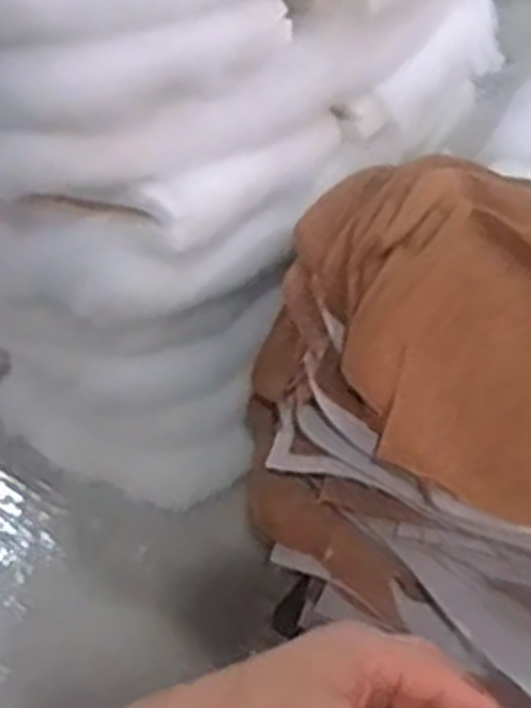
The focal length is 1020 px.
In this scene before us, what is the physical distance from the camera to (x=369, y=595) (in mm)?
656

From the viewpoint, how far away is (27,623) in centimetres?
87.2

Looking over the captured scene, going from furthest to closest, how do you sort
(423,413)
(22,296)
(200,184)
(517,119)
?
1. (517,119)
2. (22,296)
3. (200,184)
4. (423,413)

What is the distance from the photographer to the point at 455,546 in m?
0.642

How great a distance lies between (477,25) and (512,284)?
253 millimetres

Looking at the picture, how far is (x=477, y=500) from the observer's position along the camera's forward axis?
609 mm

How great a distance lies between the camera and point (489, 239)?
724 mm

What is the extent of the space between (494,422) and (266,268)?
215 millimetres

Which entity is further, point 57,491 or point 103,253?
point 57,491

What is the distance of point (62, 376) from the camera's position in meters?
0.833

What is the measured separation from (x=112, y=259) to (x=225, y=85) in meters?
0.142

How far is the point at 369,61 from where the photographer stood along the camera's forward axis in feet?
2.487

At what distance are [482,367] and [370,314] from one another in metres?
0.090

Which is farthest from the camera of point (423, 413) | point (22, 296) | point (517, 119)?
point (517, 119)

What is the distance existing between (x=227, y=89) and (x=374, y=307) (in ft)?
0.583

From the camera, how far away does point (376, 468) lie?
2.098ft

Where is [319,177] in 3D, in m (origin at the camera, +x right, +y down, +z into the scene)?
(0.043, -0.139, 0.796)

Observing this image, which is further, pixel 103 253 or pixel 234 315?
pixel 234 315

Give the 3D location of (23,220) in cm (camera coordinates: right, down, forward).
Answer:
(-17.2, -9.8, 75.8)

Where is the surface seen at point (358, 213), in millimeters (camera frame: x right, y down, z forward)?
(67, -102, 728)

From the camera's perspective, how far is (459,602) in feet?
2.063

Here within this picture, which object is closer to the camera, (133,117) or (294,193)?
(133,117)

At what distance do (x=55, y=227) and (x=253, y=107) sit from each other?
0.167 m
